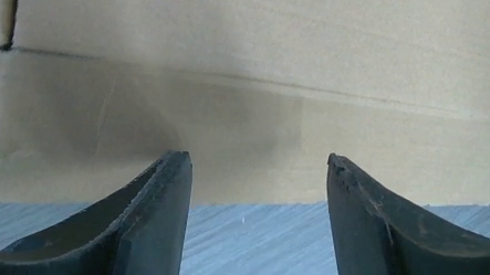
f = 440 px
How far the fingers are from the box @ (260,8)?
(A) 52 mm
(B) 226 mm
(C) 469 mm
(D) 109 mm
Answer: (A) 52 mm
